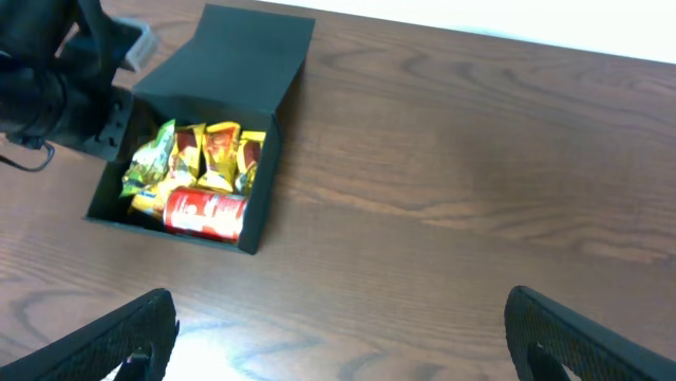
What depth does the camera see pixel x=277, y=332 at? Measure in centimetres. It's 44.6 cm away.
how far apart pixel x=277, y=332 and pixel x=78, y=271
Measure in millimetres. Somewhere around 290 mm.
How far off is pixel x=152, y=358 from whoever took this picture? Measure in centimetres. 8.4 cm.
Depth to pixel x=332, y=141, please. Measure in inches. The depth is 20.8 in.
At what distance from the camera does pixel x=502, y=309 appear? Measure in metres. I'd say 0.453 m.
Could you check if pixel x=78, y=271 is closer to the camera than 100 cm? yes
